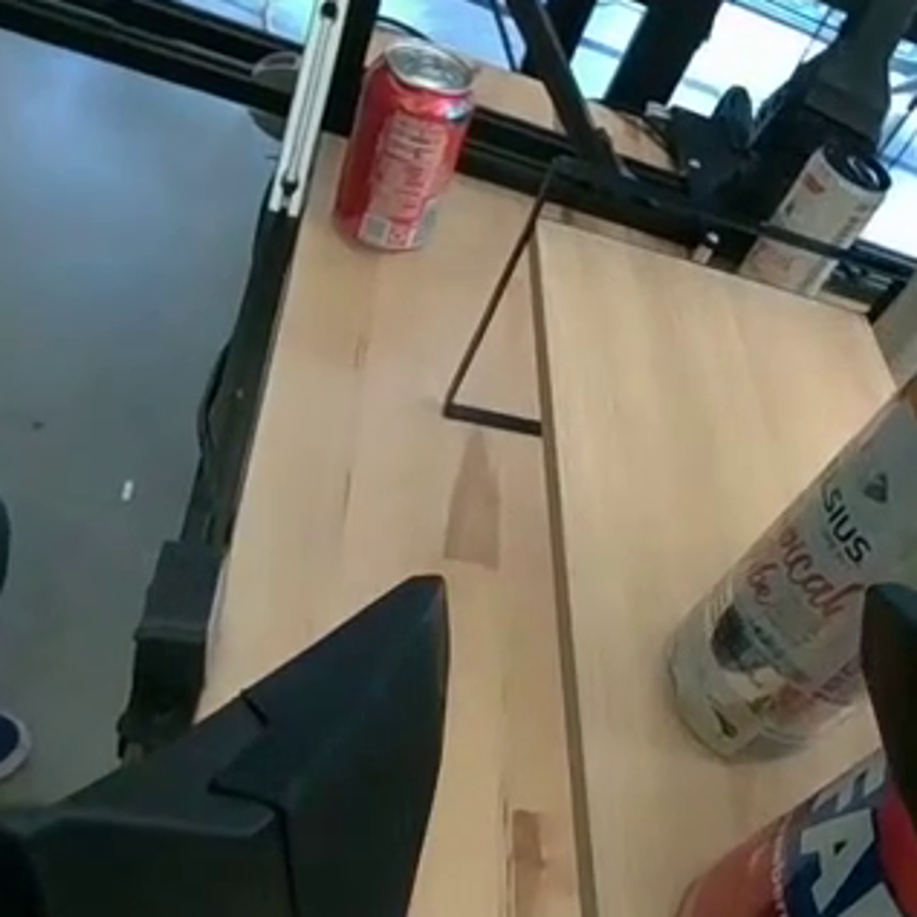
If a bug swapped left and right in a detector, which object would it wrongly call the left one, the white can at (837, 195) or the red can at (418, 82)? the white can
If this photo were mirrored by mistake, on which side of the white can at (837, 195) would the red can at (418, 82) appear, left or right? right
